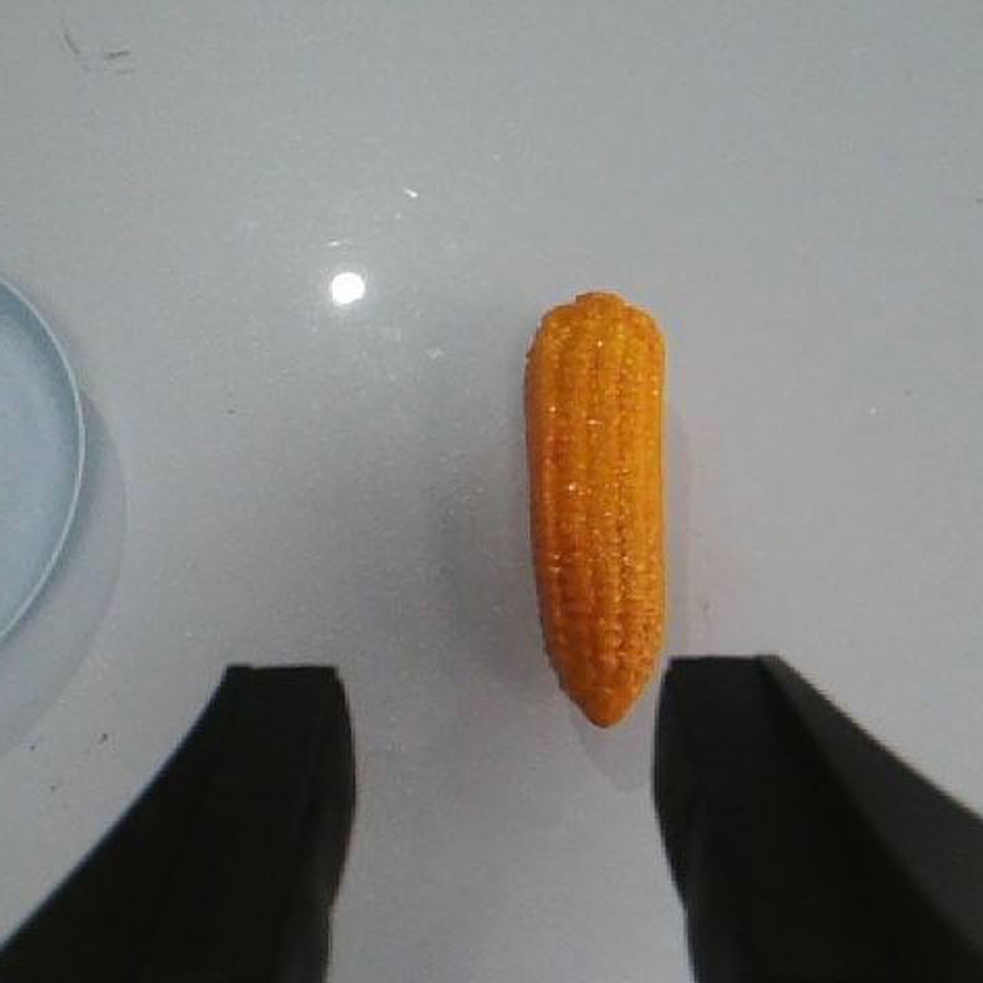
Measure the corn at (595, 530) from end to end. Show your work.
Physical size ≈ 13.5 cm
Endpoints: (595, 294), (595, 722)
Size in pixels = 722 − 294 = 428 px
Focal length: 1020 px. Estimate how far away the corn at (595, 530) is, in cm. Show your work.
Depth = focal length × physical size ÷ size in pixels = 1020 × 13.5 ÷ 428 = 32.2 cm
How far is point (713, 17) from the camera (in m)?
0.419
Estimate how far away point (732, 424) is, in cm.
35.8
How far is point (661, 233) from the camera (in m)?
0.386
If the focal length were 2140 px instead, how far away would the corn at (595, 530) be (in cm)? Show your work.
Depth = focal length × physical size ÷ size in pixels = 2140 × 13.5 ÷ 428 = 67.5 cm
